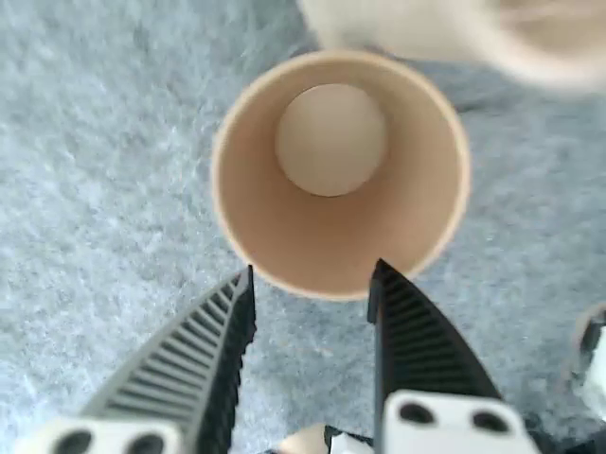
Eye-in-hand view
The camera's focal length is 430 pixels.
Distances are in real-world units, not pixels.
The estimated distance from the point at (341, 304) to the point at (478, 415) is 162 mm.
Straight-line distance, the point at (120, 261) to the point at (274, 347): 98 mm.
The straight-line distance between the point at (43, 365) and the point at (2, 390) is 37 mm.
